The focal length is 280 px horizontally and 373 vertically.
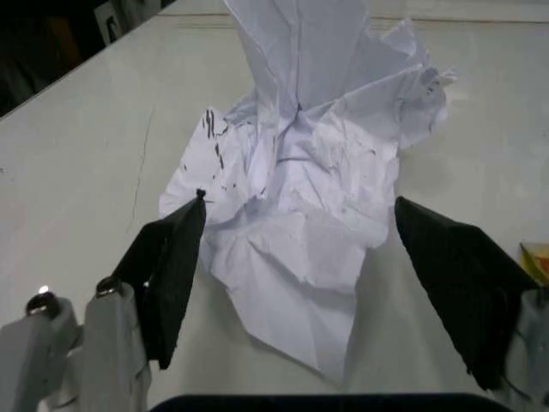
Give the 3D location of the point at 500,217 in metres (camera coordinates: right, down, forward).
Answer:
(0.113, 0.004, 0.137)

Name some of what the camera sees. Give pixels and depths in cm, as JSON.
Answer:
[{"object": "crumpled white tissue", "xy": [309, 197], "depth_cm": 14.7}]

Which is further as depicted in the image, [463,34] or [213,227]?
[463,34]

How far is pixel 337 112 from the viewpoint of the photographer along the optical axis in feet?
0.523

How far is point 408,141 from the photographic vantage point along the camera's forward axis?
0.159 meters

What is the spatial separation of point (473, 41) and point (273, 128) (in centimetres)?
21.7

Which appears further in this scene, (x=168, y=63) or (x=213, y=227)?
(x=168, y=63)

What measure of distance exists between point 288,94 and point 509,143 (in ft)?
0.451

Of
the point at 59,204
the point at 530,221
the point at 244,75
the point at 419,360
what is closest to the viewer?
the point at 419,360

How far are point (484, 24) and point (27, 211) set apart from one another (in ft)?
1.294

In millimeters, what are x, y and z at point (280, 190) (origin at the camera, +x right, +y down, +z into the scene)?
(3, -7, 153)

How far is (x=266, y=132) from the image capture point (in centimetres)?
16.5

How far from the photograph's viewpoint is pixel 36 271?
135 millimetres

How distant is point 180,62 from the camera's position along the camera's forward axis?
10.41 inches

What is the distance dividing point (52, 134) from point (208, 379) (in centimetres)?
19.8

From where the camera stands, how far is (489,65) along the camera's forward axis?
226 mm

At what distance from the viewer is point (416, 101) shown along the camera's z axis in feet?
0.502

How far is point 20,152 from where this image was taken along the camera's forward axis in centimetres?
19.6
